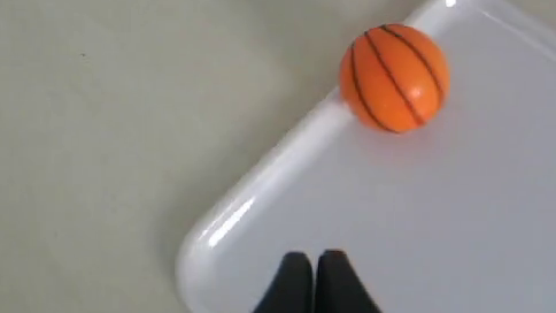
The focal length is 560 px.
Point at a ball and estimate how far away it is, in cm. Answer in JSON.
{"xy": [395, 78], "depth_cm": 28.1}
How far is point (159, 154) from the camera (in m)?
0.332
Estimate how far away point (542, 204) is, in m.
0.303
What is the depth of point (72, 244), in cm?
31.3
